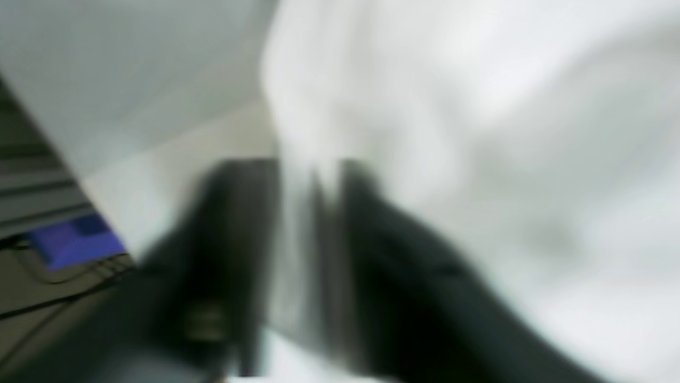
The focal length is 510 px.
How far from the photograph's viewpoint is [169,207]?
176 mm

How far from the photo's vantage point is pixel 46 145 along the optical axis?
250 millimetres

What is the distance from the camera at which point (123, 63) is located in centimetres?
17.1

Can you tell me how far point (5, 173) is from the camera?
0.22 meters

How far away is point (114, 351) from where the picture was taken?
0.209ft

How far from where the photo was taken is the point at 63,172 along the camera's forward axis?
25.7 cm

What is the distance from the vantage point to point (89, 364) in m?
0.06

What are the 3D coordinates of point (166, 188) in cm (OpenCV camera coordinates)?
(-6.1, -0.1, 17.5)

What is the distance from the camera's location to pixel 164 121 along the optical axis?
17.2 centimetres

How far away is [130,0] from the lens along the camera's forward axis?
167 millimetres
